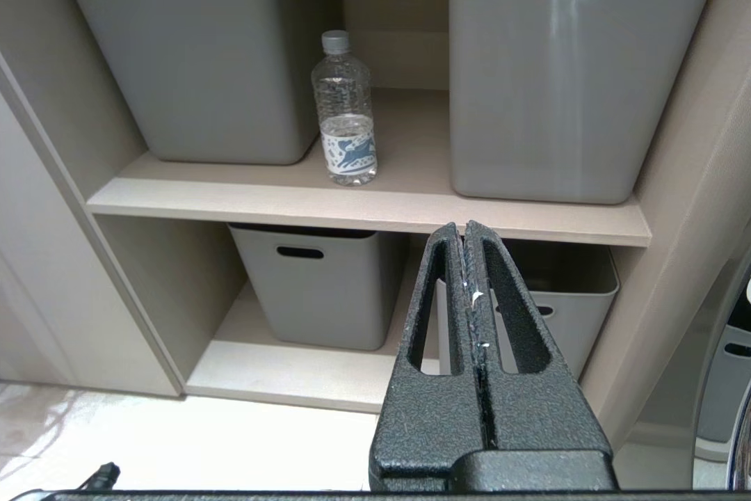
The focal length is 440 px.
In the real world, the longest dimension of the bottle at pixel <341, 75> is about 19.2 centimetres.
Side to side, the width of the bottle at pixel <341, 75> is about 6.7 centimetres.
